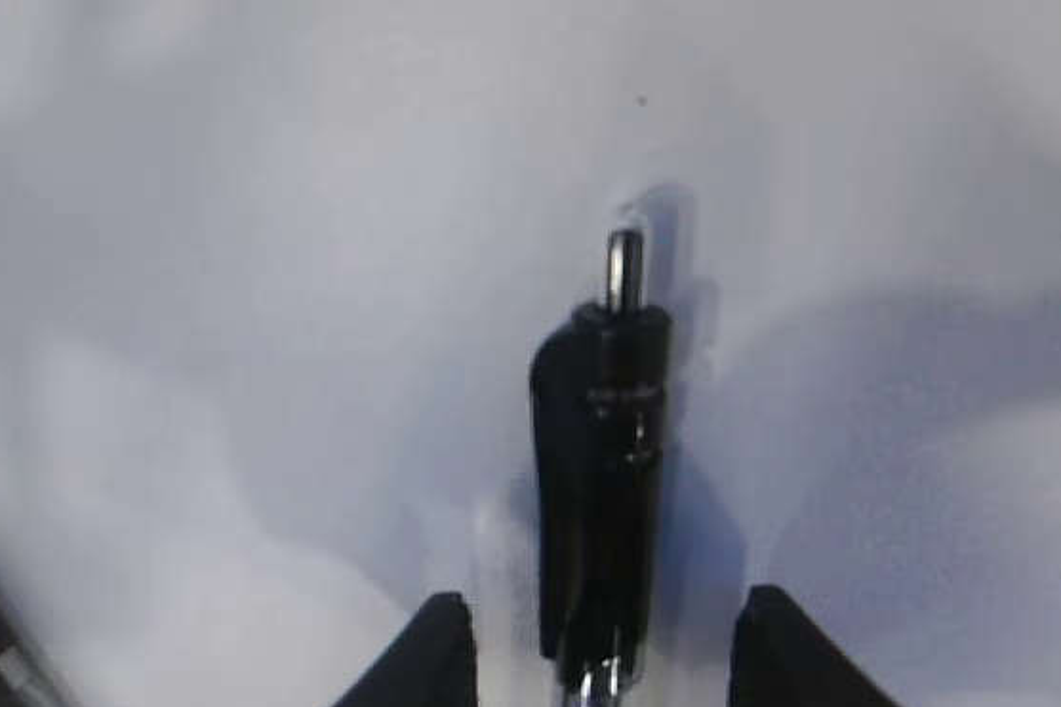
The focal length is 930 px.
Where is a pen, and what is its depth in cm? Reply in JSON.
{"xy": [599, 370], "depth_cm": 10.4}
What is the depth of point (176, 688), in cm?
13.8
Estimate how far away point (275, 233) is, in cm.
11.1
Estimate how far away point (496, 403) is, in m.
0.116
